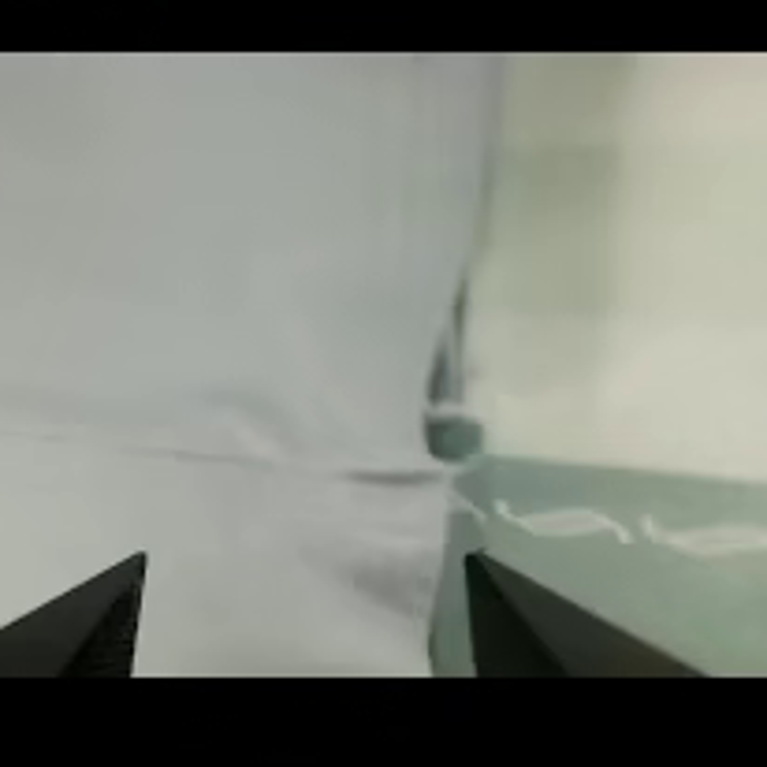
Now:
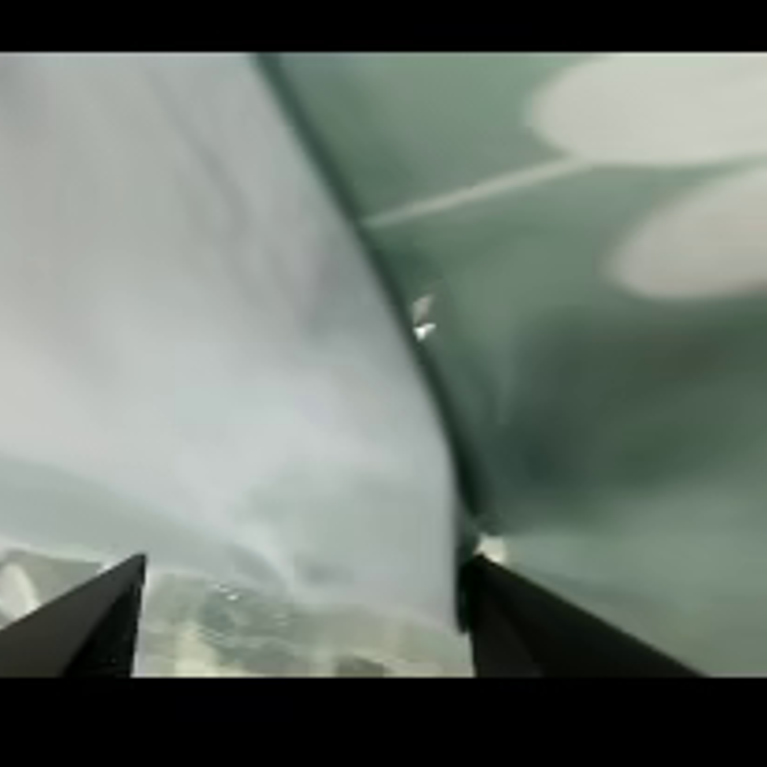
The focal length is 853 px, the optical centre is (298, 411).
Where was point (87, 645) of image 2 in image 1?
on the gripper
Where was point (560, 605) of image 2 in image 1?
on the gripper
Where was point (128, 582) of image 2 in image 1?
on the gripper
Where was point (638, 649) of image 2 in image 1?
on the gripper
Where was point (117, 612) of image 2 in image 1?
on the gripper
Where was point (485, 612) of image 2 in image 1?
on the gripper
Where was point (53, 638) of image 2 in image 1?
on the gripper
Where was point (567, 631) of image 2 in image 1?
on the gripper
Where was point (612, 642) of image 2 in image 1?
on the gripper
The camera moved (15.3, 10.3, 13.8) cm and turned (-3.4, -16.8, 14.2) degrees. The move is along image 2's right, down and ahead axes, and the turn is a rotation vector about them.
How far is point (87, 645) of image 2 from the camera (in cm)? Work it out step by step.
Same point in image 1: it moves with the camera, so can't triangulate
Depth ≈ 15.2 cm
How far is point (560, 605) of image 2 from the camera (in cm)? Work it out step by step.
Same point in image 1: it moves with the camera, so can't triangulate
Depth ≈ 16.3 cm
